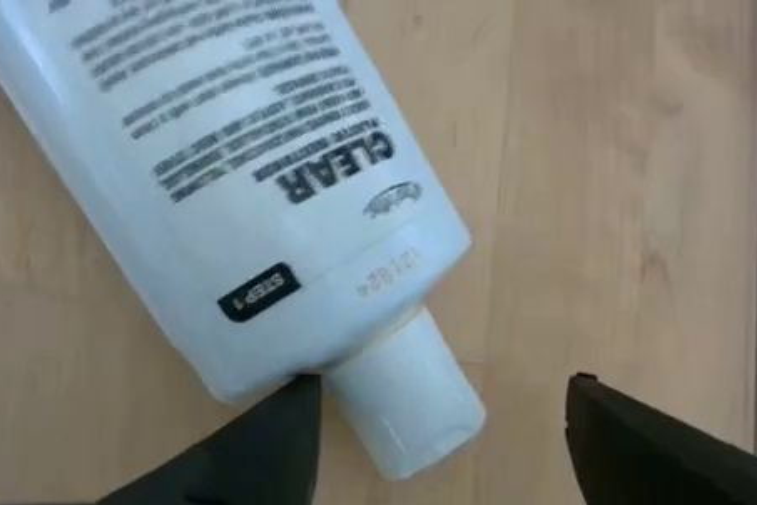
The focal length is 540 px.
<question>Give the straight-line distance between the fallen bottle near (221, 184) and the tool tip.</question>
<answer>0.058m</answer>
